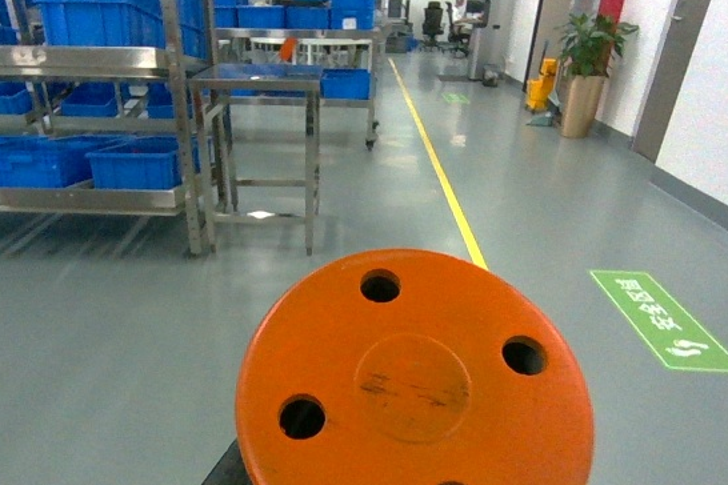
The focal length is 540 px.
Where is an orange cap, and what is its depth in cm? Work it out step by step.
Location: (416, 412)
Edges: (243, 362), (587, 477)
Apparent span = sqrt((587 - 243)^2 + (477 - 362)^2) = 363 px
Actual span ≈ 4.5 cm
Distance from the camera = focal length * actual span / apparent span = 540 * 4.5 / 363 = 6.7 cm
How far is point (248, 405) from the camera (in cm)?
6.6
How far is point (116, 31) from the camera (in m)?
1.914
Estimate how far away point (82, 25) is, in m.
1.912
